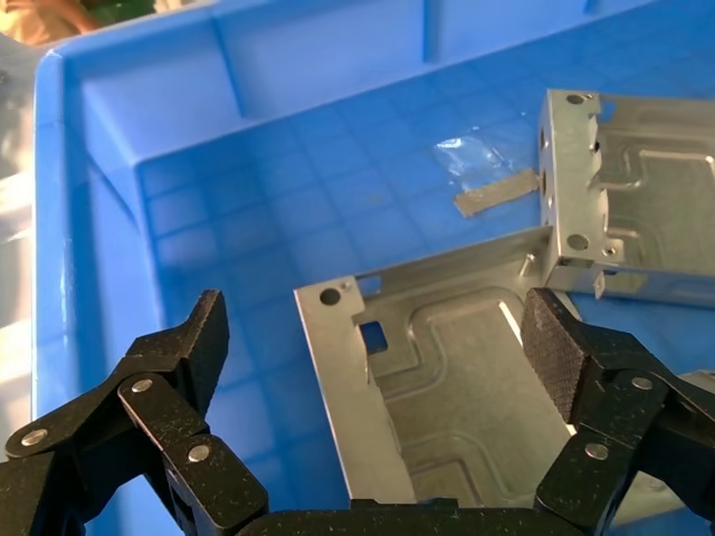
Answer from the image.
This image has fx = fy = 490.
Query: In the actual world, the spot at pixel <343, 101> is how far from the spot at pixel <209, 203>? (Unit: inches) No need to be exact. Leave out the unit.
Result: 5
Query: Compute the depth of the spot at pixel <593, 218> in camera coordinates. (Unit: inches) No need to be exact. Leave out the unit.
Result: 10
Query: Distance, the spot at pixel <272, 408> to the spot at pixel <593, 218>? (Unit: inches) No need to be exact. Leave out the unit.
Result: 7
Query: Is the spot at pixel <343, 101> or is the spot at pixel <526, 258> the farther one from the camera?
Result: spot at pixel <343, 101>
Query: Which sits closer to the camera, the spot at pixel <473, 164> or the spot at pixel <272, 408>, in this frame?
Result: spot at pixel <272, 408>
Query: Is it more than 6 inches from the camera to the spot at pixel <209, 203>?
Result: Yes
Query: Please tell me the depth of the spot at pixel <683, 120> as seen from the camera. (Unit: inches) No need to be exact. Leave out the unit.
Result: 12
